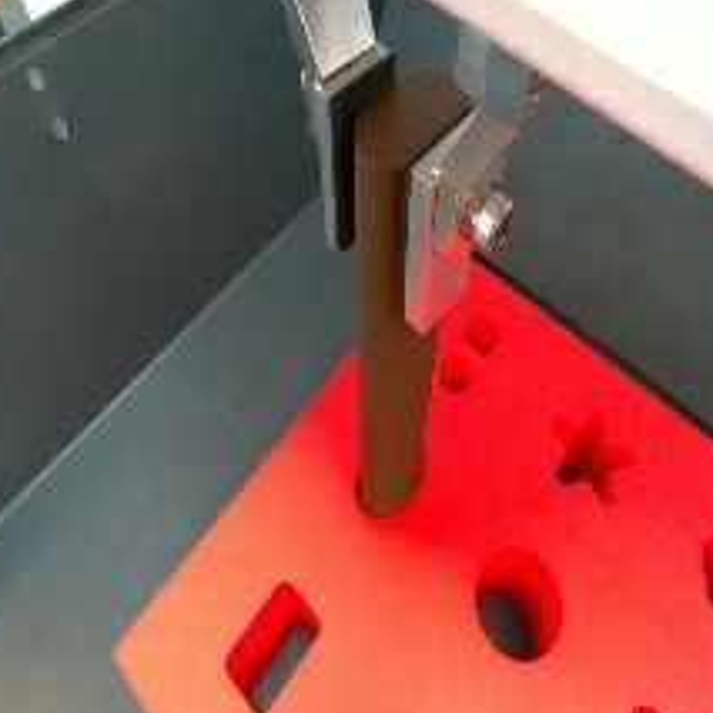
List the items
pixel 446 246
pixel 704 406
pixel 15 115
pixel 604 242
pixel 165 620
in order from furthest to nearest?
pixel 604 242
pixel 704 406
pixel 15 115
pixel 165 620
pixel 446 246

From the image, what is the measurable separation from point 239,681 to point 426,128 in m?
0.19

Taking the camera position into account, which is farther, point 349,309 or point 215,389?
point 349,309

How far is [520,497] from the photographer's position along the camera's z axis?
22.7cm

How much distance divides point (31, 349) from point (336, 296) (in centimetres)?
17.6

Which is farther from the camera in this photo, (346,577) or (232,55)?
(232,55)

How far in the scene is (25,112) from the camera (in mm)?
247

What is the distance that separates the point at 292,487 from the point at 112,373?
14.6cm

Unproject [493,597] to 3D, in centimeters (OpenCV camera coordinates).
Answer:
(6.5, 8.6, 24.6)

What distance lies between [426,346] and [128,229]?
21.0 cm

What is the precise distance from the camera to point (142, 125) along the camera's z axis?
0.939ft

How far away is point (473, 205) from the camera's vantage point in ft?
0.35

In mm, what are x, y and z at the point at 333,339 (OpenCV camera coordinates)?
(-15, -8, 333)

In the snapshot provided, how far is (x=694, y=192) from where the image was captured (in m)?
0.28

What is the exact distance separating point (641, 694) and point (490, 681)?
56 mm

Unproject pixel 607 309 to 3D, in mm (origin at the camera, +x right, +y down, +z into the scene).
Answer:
(151, -21, 310)

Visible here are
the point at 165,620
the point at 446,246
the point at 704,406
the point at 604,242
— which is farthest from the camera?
the point at 604,242

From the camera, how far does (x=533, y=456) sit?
23.6 centimetres

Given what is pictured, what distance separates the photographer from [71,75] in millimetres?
256

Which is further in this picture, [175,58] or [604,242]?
[604,242]

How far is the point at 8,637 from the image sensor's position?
259 millimetres

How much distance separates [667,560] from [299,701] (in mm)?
155

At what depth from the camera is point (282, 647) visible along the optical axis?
0.25 m
